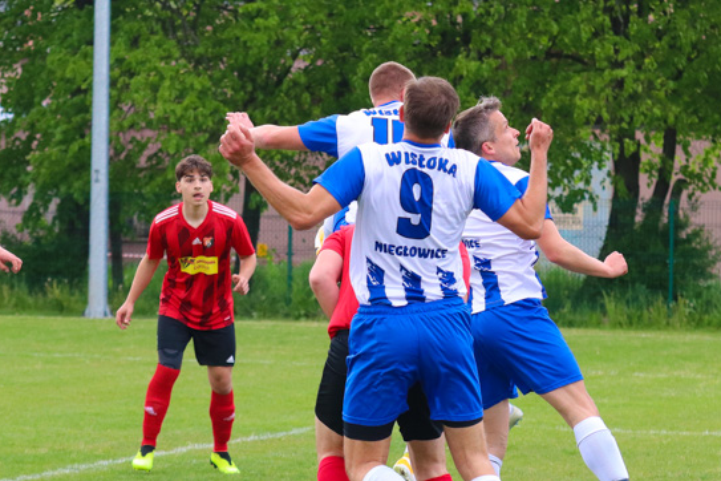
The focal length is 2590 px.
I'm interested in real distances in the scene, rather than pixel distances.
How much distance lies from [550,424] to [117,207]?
95.7 ft

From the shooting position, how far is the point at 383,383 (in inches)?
413

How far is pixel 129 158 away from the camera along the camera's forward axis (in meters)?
53.4

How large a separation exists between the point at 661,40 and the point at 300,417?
84.2 feet

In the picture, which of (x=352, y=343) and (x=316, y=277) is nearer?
(x=352, y=343)

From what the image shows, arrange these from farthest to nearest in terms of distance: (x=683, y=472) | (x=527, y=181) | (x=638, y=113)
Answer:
(x=638, y=113)
(x=683, y=472)
(x=527, y=181)

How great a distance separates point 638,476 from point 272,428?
17.4 feet

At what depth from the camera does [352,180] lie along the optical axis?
10310 mm

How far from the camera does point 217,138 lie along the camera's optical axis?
163 feet

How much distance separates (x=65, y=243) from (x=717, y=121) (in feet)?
43.5

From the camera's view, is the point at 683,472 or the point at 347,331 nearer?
the point at 347,331

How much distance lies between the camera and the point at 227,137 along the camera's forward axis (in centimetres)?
979

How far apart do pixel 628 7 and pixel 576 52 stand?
1.33 meters

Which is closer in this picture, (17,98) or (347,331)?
(347,331)

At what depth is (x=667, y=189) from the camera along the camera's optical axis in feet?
169

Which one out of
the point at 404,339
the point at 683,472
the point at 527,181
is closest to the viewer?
the point at 404,339

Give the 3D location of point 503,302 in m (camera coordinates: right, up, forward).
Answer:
(0.73, -0.32, 13.26)

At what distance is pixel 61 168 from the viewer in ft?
168

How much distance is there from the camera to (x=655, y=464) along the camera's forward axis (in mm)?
18703

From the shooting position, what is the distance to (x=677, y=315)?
44.8 m

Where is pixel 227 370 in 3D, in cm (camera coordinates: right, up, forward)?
(-96, -93, 1865)

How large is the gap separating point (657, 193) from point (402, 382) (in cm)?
4203

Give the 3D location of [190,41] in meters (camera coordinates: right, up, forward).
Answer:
(-3.49, 4.07, 53.03)
